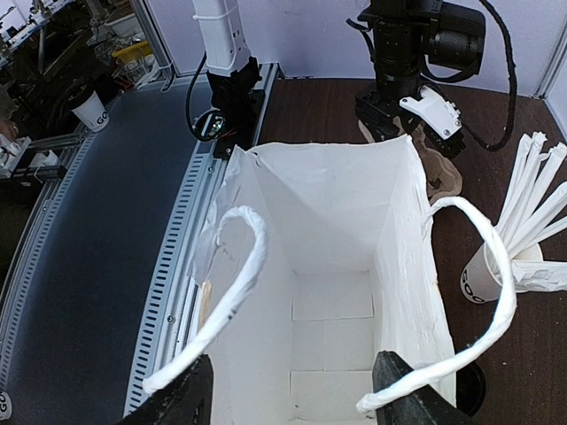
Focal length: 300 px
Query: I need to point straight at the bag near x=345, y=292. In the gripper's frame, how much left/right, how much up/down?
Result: The in-plane displacement from the gripper axis to the bag near x=345, y=292 amounts to 7.7 centimeters to the right and 17.7 centimeters down.
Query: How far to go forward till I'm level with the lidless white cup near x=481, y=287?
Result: About 18.7 centimeters, forward only.
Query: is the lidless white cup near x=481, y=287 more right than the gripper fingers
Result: yes
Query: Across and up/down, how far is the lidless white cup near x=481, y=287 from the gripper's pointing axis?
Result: Move 23.9 centimeters to the right and 12.7 centimeters down.
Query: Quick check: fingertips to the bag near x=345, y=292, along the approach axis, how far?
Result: Still 25.8 centimeters.
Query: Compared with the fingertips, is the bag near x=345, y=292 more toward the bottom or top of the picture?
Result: The bag near x=345, y=292 is nearer the top of the picture than the fingertips.
